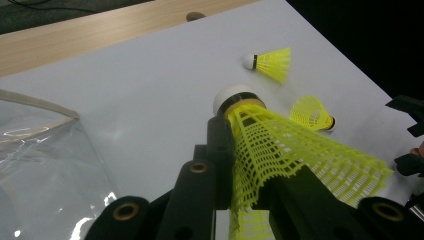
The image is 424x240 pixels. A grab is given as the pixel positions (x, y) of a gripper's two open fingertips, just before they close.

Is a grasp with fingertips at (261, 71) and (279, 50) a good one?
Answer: Yes

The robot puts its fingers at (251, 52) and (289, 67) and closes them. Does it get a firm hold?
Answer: No

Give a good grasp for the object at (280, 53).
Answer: [[267, 76], [275, 48]]

